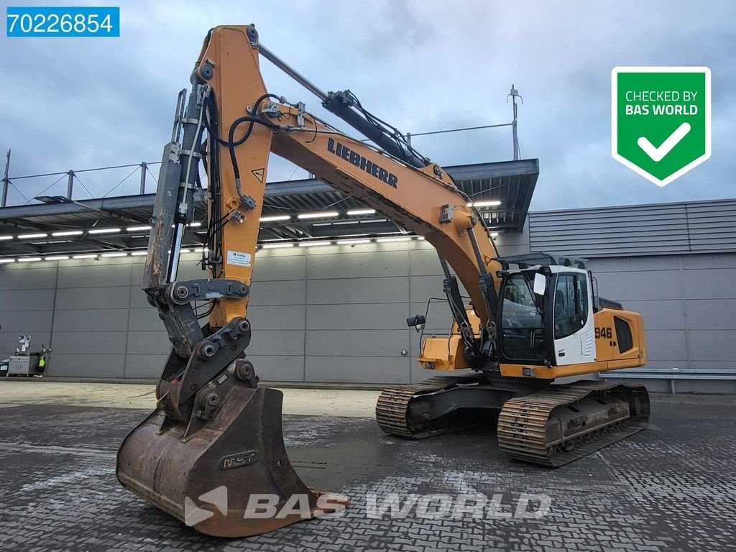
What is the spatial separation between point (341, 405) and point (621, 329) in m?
6.24

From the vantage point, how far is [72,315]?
1839cm

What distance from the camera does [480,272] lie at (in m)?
7.20

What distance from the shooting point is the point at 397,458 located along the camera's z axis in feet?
20.0

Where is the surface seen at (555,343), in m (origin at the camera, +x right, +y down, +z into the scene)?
(2.51, 0.91, 6.42)

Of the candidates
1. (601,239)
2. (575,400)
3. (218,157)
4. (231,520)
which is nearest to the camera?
(231,520)

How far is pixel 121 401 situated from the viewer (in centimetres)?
1194

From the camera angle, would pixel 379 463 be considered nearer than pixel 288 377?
Yes

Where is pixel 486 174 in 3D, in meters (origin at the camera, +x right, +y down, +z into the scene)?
(2.65, -2.27, 10.72)

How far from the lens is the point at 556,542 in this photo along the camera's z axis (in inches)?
141

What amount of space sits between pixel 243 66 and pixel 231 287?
222 centimetres

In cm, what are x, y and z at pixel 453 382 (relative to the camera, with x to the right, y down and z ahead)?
(139, 173, 779)

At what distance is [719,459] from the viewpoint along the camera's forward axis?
601cm

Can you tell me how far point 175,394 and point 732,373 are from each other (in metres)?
14.3

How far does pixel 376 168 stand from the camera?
5.92 metres

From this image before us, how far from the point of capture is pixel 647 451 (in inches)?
255

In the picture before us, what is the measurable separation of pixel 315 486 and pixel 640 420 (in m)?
6.32

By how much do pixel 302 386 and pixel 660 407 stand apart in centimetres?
959

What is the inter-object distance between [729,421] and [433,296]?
25.4ft

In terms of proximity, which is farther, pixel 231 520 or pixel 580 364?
pixel 580 364

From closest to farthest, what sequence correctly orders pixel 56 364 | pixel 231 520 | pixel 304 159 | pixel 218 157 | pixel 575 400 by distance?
pixel 231 520
pixel 218 157
pixel 304 159
pixel 575 400
pixel 56 364

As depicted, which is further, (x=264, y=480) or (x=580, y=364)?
(x=580, y=364)

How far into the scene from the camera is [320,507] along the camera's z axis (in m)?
4.09
